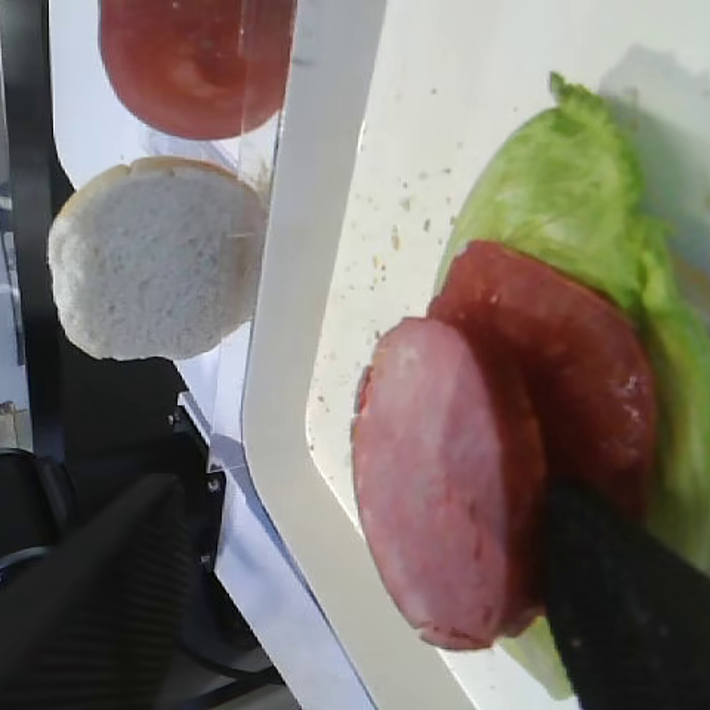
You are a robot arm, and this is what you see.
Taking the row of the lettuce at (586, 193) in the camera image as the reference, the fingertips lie below it.
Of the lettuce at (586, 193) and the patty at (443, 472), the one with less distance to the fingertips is the patty.
